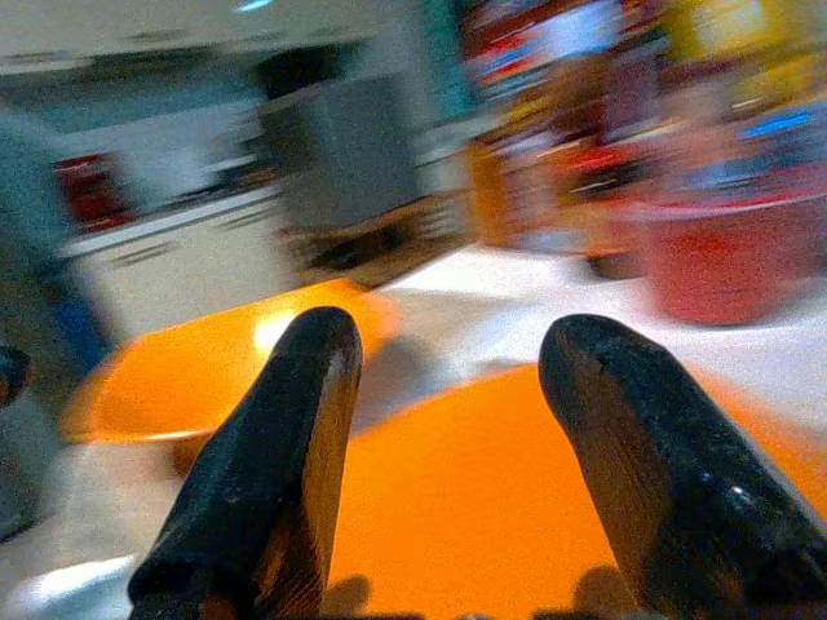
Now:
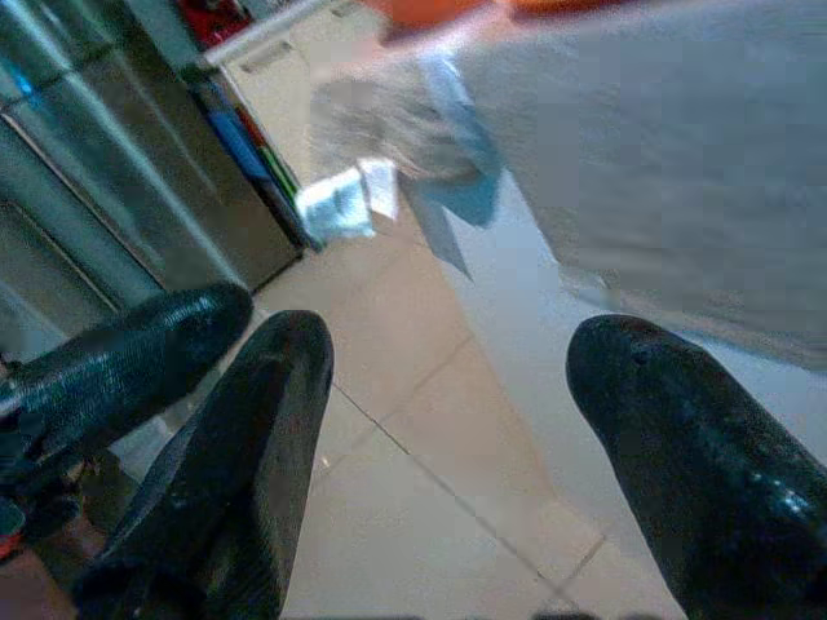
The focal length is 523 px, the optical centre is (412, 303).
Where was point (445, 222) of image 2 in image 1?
out of view
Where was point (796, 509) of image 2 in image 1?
on the gripper
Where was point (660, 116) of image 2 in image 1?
out of view
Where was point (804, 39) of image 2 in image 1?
out of view
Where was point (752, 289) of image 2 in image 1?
out of view
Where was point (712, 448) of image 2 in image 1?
on the gripper
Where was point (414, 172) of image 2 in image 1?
out of view
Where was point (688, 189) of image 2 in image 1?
out of view
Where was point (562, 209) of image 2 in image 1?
out of view
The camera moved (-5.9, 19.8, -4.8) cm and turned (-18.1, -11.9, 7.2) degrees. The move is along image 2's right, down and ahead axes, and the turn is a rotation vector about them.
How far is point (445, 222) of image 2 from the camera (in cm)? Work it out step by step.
In image 1: out of view, so can't triangulate
Depth by eye ≈ 49.5 cm
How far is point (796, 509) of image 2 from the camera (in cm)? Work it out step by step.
In image 1: it moves with the camera, so can't triangulate
Depth by eye ≈ 5.5 cm
